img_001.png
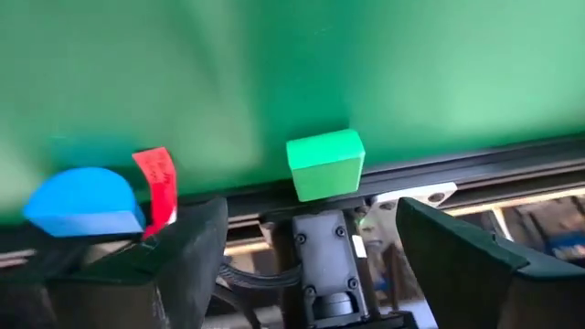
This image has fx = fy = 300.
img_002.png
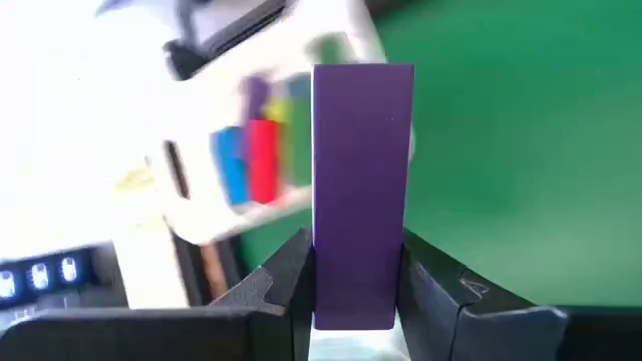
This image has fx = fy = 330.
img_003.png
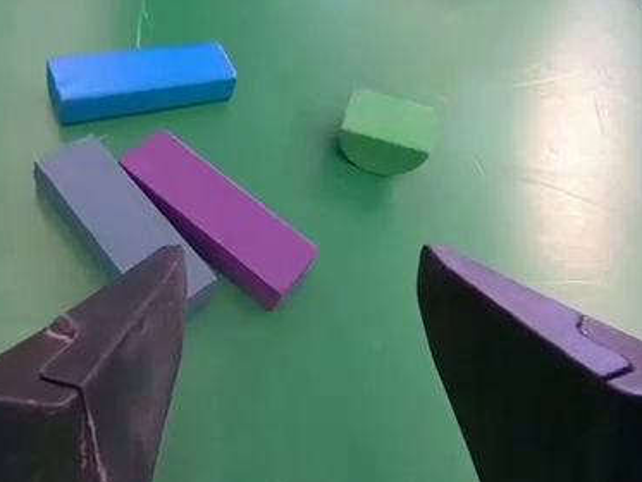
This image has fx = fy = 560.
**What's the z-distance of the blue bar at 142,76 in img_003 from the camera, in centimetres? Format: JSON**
{"value_cm": 23.1}

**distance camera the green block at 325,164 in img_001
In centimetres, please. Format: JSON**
{"value_cm": 13.8}

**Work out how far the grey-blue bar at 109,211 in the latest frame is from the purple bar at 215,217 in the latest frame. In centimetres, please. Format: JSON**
{"value_cm": 3.6}

